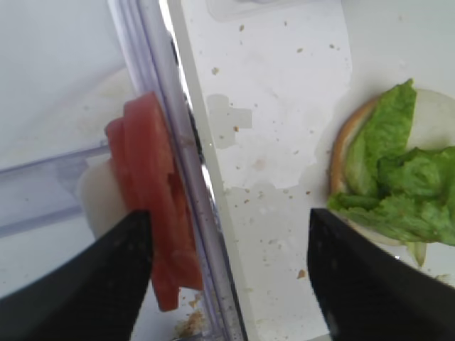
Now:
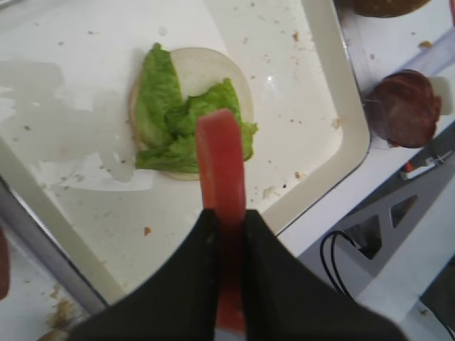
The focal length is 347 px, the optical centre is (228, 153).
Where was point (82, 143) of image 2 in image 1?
[278, 161]
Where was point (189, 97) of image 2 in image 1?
[415, 149]
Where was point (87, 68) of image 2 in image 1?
[314, 85]
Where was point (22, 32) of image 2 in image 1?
[270, 33]
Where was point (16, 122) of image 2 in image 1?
[229, 122]
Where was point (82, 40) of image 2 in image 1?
[321, 55]
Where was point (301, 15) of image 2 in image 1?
out of view
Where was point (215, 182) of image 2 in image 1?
moved
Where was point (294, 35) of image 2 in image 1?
out of view
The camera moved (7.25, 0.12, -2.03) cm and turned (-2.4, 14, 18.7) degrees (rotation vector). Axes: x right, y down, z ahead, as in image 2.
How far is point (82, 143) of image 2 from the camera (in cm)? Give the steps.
In image 1: (278, 161)
Lens distortion: small
With the camera's turn undone = (278, 161) rotated by (2.4, -14, -18.7) degrees = (192, 144)
Shift in x = 192 − 82 = 110 px
Pixels from centre = 192 − 228 = -36 px
Depth = (focal length × move right − pixels from centre × move ahead) ÷ shift = (347 × 7.25 − (-36) × (-2.03)) ÷ 110 = (2515.75 − 73.08) ÷ 110 = 2442.67 ÷ 110 = 22.2 cm
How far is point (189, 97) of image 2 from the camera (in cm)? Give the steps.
In image 1: (415, 149)
Lens distortion: small
With the camera's turn undone = (415, 149) rotated by (2.4, -14, -18.7) degrees = (306, 94)
Shift in x = 306 − 189 = 117 px
Pixels from centre = 306 − 228 = 78 px
Depth = (focal length × move right − pixels from centre × move ahead) ÷ shift = (347 × 7.25 − 78 × (-2.03)) ÷ 117 = (2515.75 − (-158.34)) ÷ 117 = 2674.09 ÷ 117 = 22.9 cm
